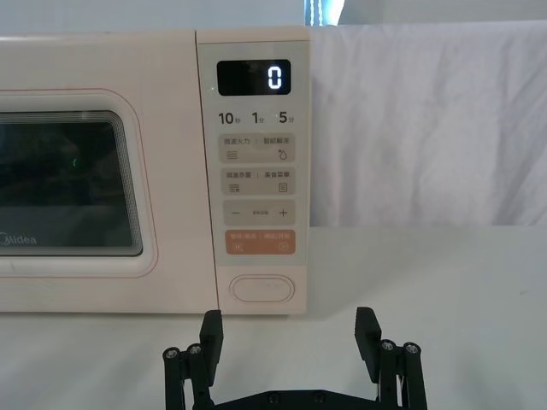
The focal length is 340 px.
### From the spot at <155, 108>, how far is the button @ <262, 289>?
about 17.3 cm

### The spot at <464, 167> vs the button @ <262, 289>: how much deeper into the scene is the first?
about 27.2 cm

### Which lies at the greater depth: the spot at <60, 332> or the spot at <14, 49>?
the spot at <60, 332>

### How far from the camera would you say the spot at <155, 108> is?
about 24.8 cm

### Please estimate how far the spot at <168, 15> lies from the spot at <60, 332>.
about 65.0 cm

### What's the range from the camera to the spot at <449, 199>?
about 58.9 cm

